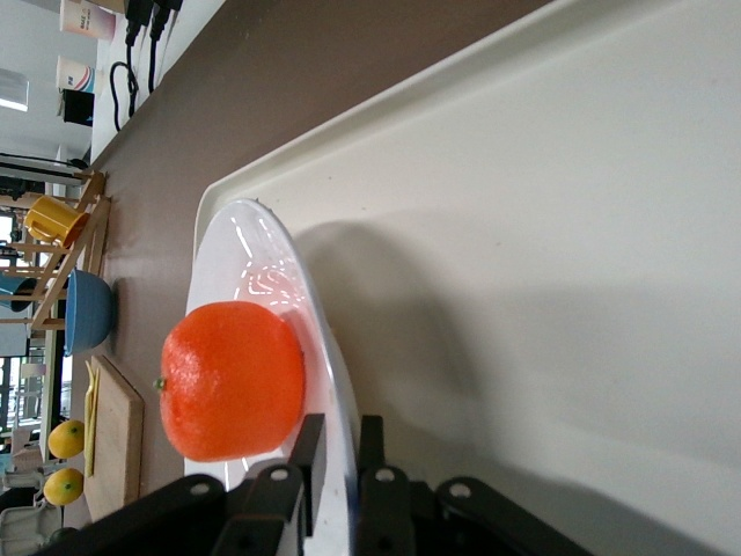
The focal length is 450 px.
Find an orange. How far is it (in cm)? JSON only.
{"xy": [233, 381], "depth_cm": 17.5}
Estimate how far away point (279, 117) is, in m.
0.284
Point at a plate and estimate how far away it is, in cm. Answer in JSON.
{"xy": [248, 261], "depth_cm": 23.4}
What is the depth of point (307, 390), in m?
0.194
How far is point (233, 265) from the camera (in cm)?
24.1
